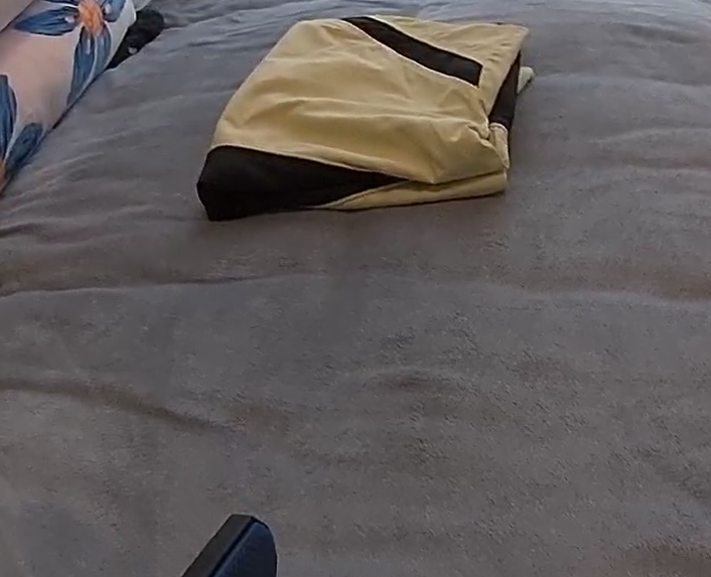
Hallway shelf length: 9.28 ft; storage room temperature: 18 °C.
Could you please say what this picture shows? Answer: A folded yellow and black piece of fabric lies on a grayish-brown blanket, with part of a floral-patterned item at the upper left and a dark gripper tip at the bottom edge.
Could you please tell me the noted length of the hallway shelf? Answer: 9.28 ft
So how far away from us is the spot at column 186, row 238 in this picture? Tell me briefly. Answer: Roughly 53.3 cm from the viewpoint.
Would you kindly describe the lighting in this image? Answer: Soft and rather dim.
The bed seen at column 571, row 321 — depth? Answer in a sentence. Answer: It's about 37.2 cm away.
Could you check which is nearer to the camera, the spot at column 86, row 574 or the spot at column 171, row 316? Reply in plain English. Answer: The spot at column 86, row 574, by the look of it.
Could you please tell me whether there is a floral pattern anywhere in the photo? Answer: Yes, there is.
